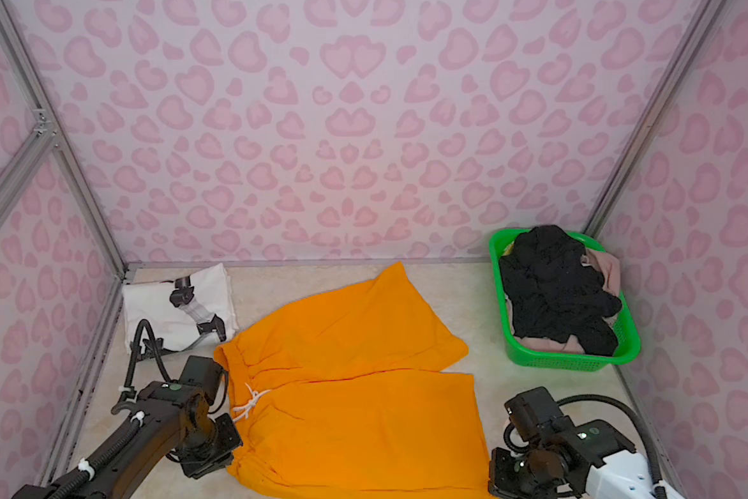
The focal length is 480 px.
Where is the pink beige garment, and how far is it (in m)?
(609, 266), 1.055 m
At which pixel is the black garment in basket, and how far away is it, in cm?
(554, 296), 102.0 cm
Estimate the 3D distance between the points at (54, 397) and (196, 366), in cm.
47.1
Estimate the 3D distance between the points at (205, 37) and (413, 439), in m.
0.83
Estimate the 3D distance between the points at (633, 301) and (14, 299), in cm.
126.4
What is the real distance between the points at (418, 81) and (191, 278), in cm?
66.9
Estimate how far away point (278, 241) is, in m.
1.22
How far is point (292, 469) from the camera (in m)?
0.86
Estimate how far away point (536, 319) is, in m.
1.02
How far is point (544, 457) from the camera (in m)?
0.61
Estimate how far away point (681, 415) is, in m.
0.92
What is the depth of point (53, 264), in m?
1.00
